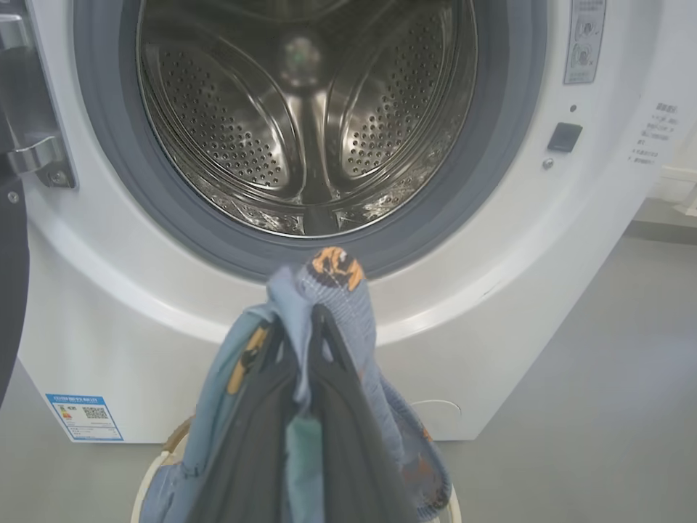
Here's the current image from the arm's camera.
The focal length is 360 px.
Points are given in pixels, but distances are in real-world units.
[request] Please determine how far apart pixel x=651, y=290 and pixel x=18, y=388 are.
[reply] ~56.0 inches
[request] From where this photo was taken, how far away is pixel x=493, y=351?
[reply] ~16.6 inches
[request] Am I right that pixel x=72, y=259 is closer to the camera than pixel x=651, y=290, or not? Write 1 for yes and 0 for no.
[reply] 1
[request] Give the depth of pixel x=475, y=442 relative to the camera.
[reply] ~22.3 inches
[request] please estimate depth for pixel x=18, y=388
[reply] ~18.7 inches
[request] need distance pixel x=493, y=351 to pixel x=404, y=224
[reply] ~7.7 inches
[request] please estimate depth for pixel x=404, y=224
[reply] ~13.2 inches
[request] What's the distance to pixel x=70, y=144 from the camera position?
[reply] ~8.9 inches
